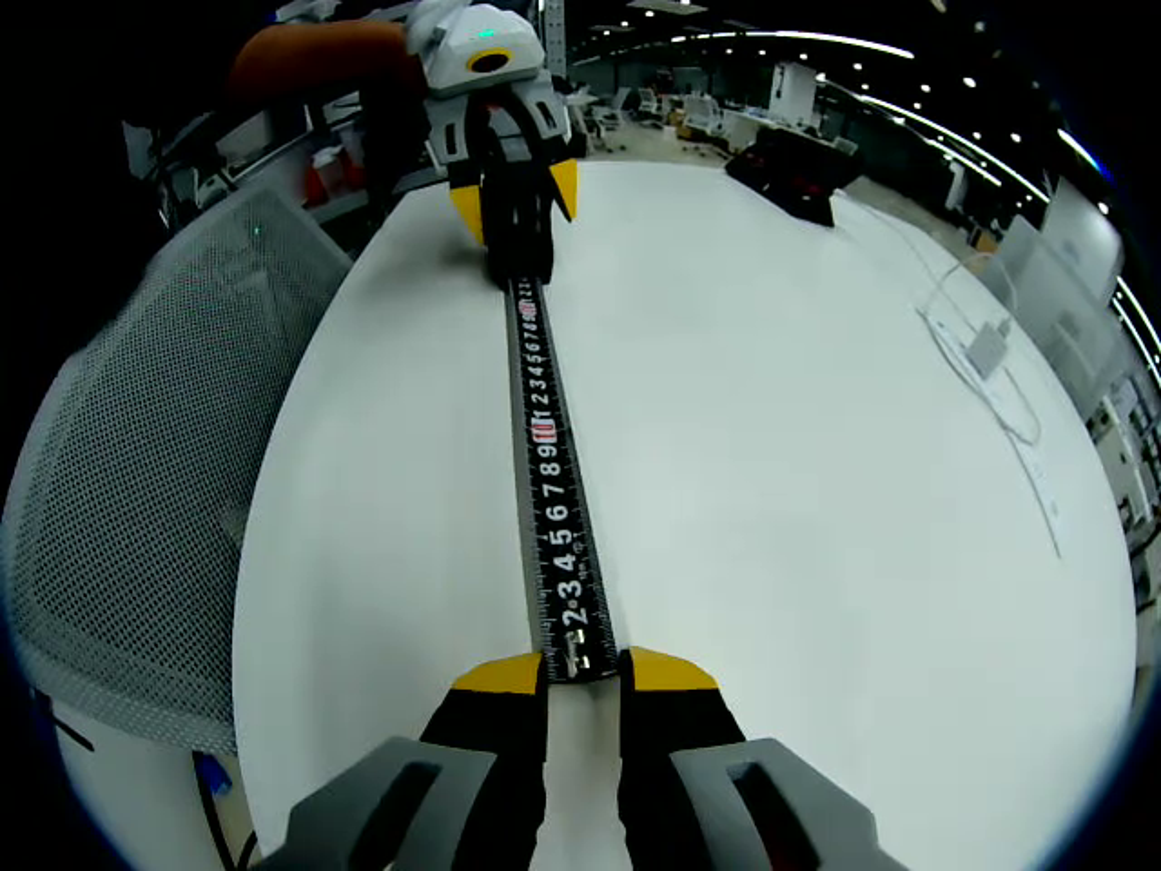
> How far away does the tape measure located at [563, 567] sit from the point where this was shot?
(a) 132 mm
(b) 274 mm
(a)
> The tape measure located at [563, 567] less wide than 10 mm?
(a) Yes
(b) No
(b)
